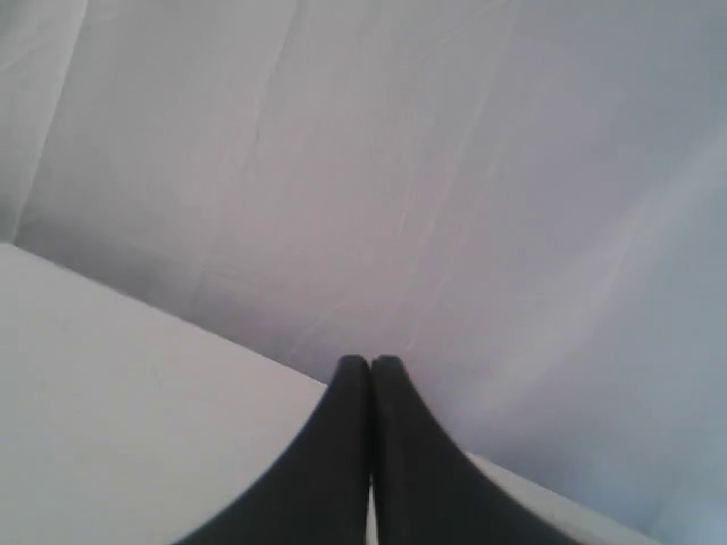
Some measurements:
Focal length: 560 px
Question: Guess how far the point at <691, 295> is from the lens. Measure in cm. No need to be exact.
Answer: 71 centimeters

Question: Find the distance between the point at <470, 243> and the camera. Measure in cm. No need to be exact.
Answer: 71 centimeters

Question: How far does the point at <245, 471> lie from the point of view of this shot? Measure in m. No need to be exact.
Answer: 0.49 meters

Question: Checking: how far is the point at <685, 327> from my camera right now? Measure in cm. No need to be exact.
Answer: 72 centimeters

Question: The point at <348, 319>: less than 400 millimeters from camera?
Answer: nope

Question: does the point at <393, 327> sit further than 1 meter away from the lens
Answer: nope

